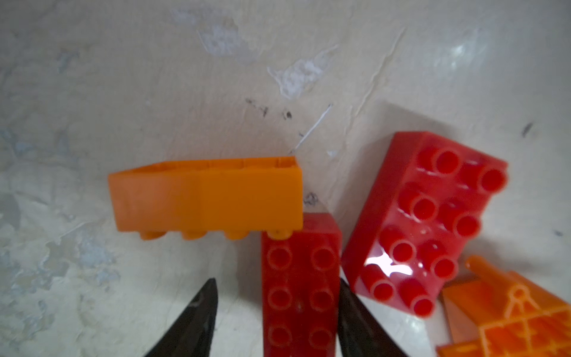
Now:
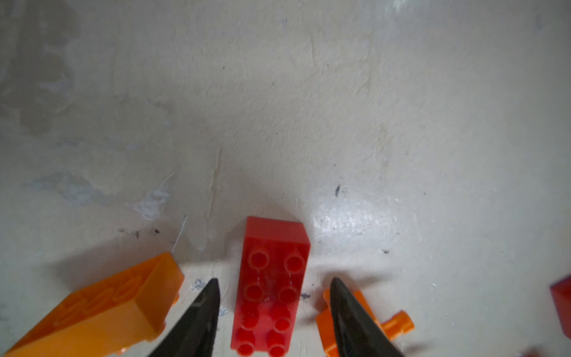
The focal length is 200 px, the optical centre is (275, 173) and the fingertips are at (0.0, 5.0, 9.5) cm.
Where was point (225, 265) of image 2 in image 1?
[351, 185]
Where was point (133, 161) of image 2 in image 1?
[297, 16]
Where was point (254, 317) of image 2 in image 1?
[411, 247]
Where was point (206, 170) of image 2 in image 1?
[377, 53]
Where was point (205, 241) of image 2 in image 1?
[340, 145]
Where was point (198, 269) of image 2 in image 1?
[317, 180]
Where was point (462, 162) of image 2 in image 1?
out of view
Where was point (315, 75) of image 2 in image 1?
out of view
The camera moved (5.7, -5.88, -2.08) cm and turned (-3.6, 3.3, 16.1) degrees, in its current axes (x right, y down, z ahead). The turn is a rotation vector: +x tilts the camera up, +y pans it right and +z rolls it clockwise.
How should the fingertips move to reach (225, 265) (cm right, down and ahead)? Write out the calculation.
Same point in image 1: (351, 185)
Lens distortion: small
Corrected for the turn = (351, 185) rotated by (3.6, -3.3, -16.1) degrees = (337, 153)
Disparity in x = 337 - 225 = 112 px
Pixels from centre = 337 - 275 = 62 px
Depth = (focal length * move right - pixels from centre * move ahead) / disparity = (200 * 5.7 - 62 * (-2.08)) / 112 = (1140 - (-128.96)) / 112 = 1268.96 / 112 = 11.3 cm
Right of the camera ≈ -2.9 cm
Down from the camera ≈ 4.9 cm
Offset = (right, down, depth) - fingertips = (-2.9, 4.9, 11.3) - (0.0, 5.0, 9.5) = (-2.9, -0.1, 1.8) cm
Between the fingers? no
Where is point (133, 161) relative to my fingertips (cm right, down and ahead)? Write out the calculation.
Same point in image 1: (297, 16)
Lens distortion: small
Corrected for the turn = (297, 16) rotated by (3.6, -3.3, -16.1) degrees = (238, -4)
Disparity in y = -4 - 161 = -165 px
Pixels from centre = -4 - 173 = -177 px
Depth = (focal length * move down - pixels from centre * move ahead) / disparity = (200 * (-5.88) - (-177) * (-2.08)) / (-165) = (-1176 - 368.16) / (-165) = -1544.16 / (-165) = 9.4 cm
Right of the camera = (x - centre x) * depth / focal length = (133 - 275) * 9.4 / 200 = -6.7 cm
Down from the camera = (y - centre y) * depth / focal length = (161 - 173) * 9.4 / 200 = -0.6 cm
Offset = (right, down, depth) - fingertips = (-6.7, -0.6, 9.4) - (0.0, 5.0, 9.5) = (-6.7, -5.6, -0.1) cm
Between the fingers? no
